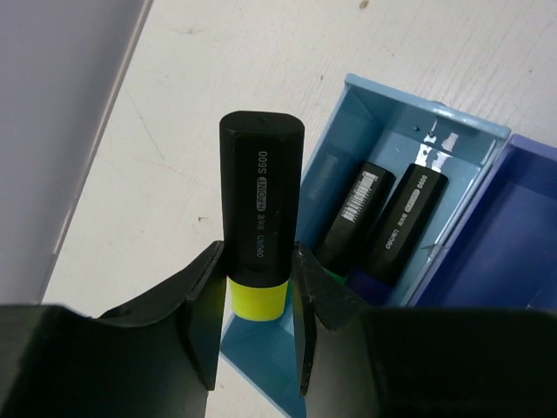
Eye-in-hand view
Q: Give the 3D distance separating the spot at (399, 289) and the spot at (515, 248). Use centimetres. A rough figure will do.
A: 7 cm
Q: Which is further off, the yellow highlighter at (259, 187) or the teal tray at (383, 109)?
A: the teal tray
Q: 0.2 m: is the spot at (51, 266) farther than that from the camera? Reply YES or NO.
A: YES
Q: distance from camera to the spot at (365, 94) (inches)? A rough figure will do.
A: 7 in
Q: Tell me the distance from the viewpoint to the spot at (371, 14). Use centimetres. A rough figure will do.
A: 23 cm
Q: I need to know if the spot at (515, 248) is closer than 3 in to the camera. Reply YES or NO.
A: NO
